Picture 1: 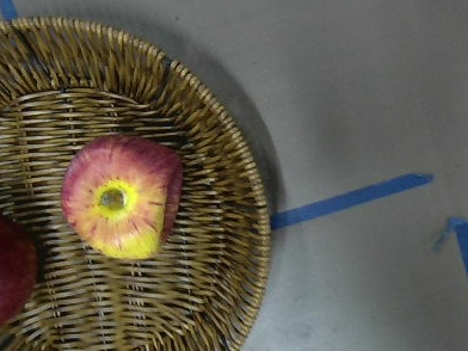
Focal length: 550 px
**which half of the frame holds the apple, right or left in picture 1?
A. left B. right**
A.

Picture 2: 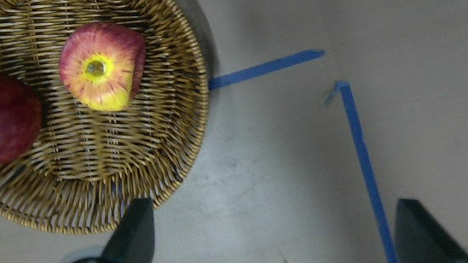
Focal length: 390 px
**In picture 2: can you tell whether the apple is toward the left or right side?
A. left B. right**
A.

